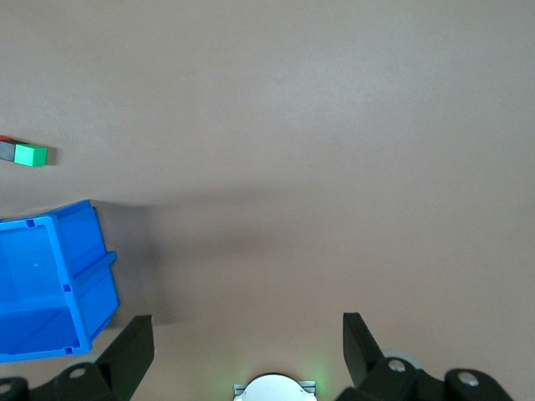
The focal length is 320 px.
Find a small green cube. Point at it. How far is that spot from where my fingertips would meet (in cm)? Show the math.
Where the fingertips would meet: pixel (248, 319), depth ≈ 16.4 cm
Small green cube: pixel (28, 154), depth ≈ 59.8 cm
Ahead = object depth - fingertip depth = 59.8 - 16.4 = 43.4 cm
Right of the fingertips ≈ -43.9 cm
Down from the fingertips ≈ -14.7 cm
Distance = √(ahead² + right² + down²) = √(43.4² + (-43.9)² + (-14.7)²) = 63.5 cm
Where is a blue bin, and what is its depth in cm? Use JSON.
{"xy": [58, 317], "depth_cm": 66.1}
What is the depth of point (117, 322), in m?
0.716
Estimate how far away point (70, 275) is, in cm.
53.7
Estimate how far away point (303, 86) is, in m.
0.586
